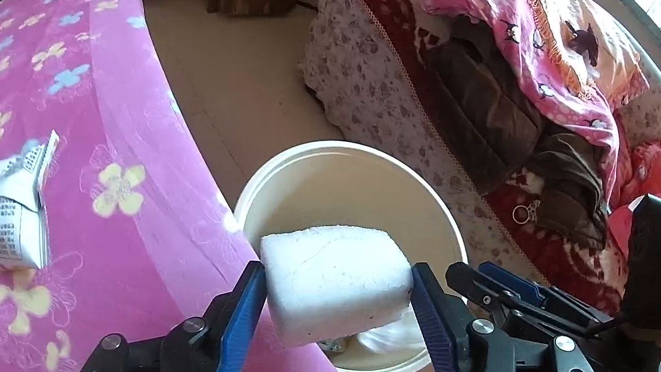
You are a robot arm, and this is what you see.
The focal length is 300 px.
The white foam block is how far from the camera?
4.4 in
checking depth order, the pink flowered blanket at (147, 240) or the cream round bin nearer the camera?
the pink flowered blanket
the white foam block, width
2.3 in
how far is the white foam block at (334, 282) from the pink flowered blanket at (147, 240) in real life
4.2 in
